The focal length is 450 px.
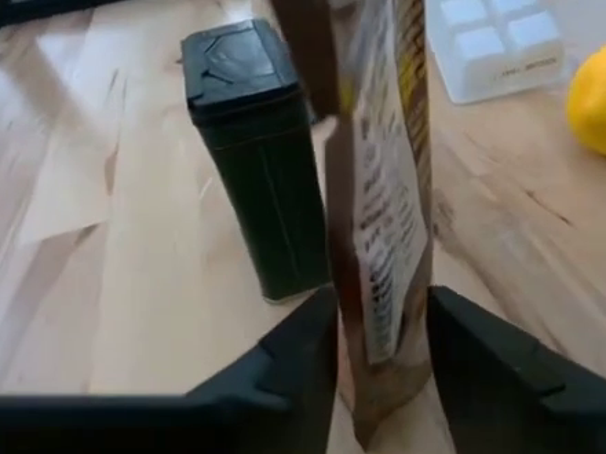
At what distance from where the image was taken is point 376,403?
116 millimetres

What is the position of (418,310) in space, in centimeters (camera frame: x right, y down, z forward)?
(2.8, 2.0, 10.7)

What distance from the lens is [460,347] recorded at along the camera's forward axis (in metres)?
0.08

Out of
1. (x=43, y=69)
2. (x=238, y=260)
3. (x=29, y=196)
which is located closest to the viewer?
(x=238, y=260)

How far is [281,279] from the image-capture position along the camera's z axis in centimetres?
16.1

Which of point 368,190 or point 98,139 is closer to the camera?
point 368,190

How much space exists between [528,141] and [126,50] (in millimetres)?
332

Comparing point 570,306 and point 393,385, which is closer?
point 393,385

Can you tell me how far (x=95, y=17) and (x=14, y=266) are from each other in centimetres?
35.8

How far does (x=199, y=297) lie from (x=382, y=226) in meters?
0.11

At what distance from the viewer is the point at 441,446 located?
120mm

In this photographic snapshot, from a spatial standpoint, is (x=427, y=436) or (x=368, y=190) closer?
(x=368, y=190)

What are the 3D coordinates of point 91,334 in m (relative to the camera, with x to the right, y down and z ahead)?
(-0.079, 0.041, 0.174)

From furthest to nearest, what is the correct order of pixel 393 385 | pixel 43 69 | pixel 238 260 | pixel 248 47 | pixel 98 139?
1. pixel 43 69
2. pixel 98 139
3. pixel 238 260
4. pixel 248 47
5. pixel 393 385

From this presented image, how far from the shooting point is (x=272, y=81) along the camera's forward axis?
4.68 inches

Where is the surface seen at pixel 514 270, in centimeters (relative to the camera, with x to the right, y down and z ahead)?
(7.8, 1.6, 15.7)

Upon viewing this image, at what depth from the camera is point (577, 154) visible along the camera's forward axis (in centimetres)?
19.5

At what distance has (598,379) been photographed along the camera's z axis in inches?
2.33

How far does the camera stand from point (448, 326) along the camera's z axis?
3.46 inches

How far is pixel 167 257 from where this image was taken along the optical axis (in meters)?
0.20

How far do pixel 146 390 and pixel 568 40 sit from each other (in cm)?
31.0

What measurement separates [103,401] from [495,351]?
56 millimetres

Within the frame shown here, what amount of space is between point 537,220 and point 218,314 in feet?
0.43
